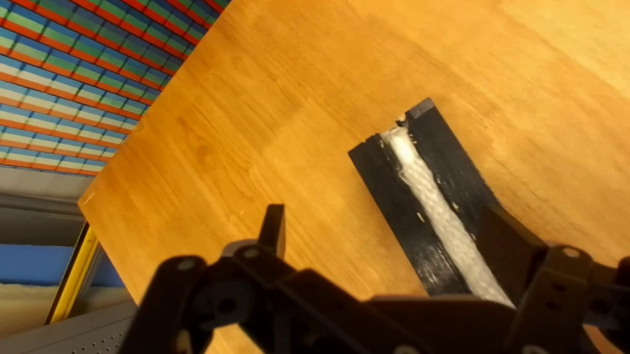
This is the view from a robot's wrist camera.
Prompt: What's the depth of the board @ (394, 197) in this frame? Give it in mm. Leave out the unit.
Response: 251

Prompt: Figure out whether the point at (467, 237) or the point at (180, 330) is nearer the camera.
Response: point at (180, 330)

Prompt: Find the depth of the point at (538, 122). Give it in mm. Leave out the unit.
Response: 271

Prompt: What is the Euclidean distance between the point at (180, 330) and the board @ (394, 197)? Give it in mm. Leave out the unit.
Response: 190

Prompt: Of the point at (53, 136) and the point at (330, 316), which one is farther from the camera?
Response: point at (53, 136)

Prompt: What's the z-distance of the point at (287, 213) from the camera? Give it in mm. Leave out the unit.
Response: 349

